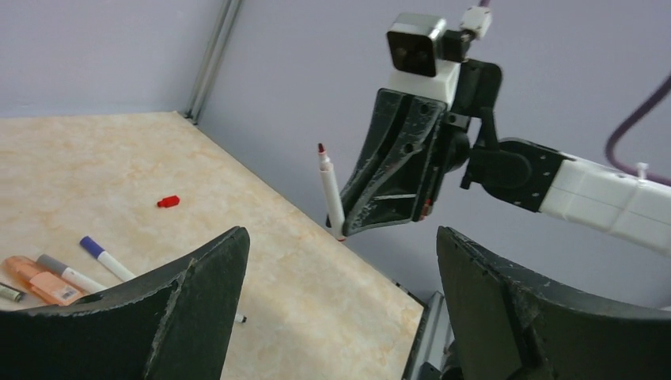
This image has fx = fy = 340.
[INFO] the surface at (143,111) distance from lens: 0.75 m
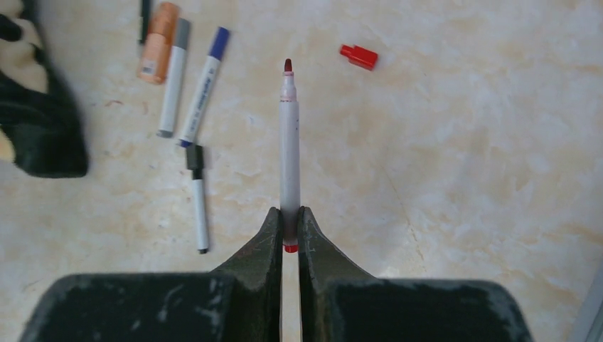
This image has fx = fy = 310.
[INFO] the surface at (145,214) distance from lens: 0.31 m
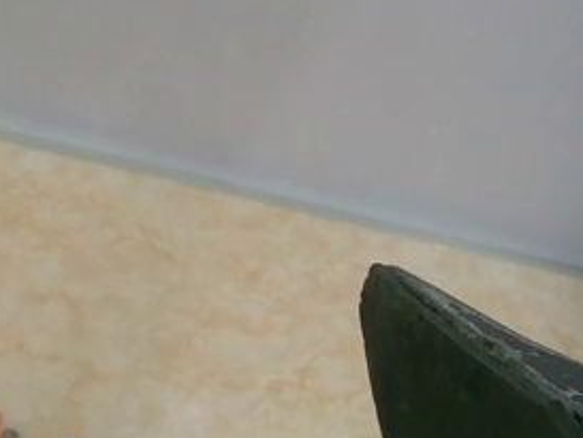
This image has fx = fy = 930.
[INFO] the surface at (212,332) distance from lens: 0.76 m
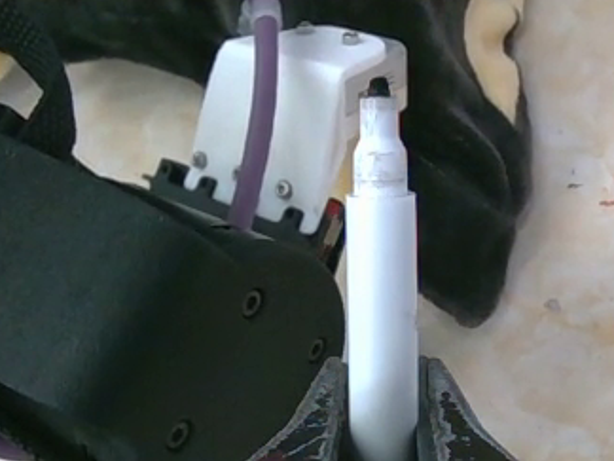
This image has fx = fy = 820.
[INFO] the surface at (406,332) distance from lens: 0.11 m
